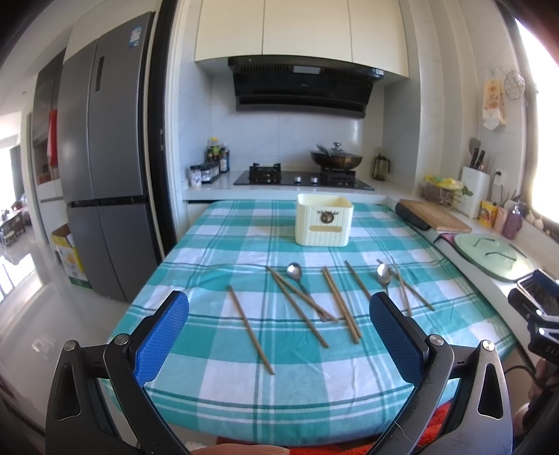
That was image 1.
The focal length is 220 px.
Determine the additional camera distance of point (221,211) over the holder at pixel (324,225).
~28.4 centimetres
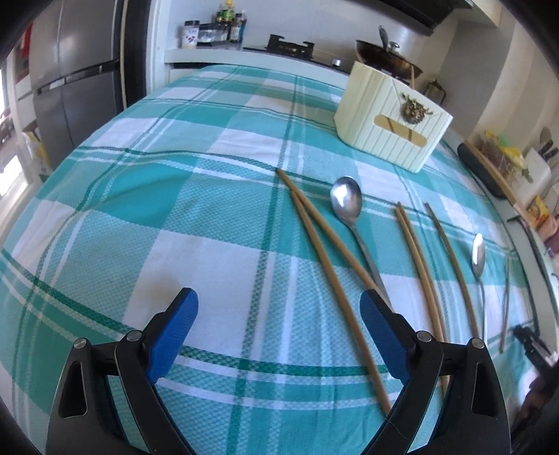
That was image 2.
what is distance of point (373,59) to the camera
~58.7 centimetres
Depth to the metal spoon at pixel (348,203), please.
~18.4 centimetres
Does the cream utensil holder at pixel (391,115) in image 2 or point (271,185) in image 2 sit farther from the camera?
The cream utensil holder at pixel (391,115) in image 2
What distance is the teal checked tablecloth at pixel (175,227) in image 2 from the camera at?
~14.6 centimetres
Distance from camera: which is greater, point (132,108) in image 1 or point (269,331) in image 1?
Point (132,108) in image 1
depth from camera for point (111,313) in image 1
~113.6 centimetres
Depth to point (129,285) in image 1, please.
~115.0 centimetres
